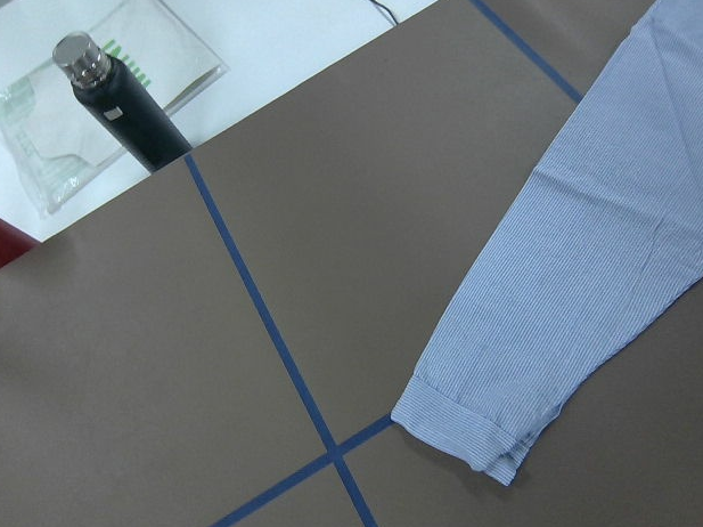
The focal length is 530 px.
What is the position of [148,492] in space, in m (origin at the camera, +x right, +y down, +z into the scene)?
(-0.194, 0.219, 0.504)

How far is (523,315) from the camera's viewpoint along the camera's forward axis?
0.49m

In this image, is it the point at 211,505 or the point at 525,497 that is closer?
the point at 525,497

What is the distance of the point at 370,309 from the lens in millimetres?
529

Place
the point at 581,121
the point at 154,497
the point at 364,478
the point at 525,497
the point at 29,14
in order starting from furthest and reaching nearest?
the point at 29,14
the point at 581,121
the point at 154,497
the point at 364,478
the point at 525,497

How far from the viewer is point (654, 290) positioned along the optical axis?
1.570ft

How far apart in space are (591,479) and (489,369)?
11.9cm

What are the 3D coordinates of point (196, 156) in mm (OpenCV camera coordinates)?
(-191, -131, 653)

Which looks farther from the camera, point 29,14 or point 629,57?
point 29,14

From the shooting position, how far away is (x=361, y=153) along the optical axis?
605 mm

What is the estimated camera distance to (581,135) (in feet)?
1.82

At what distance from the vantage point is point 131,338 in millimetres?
574

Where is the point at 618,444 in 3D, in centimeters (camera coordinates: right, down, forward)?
(22.1, 15.0, 43.7)

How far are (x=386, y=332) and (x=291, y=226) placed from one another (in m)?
0.16

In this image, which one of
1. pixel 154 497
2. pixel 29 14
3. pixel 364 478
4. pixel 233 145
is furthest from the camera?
pixel 29 14

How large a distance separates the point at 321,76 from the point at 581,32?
30.5cm

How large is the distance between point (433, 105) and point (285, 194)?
19.7 centimetres

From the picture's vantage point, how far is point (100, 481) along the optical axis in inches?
20.38

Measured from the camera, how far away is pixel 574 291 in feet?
1.62

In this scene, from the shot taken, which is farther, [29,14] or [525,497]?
[29,14]

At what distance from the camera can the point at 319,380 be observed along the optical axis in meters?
0.51

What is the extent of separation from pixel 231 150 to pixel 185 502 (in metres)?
0.39

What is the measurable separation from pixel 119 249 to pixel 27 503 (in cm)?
28.0
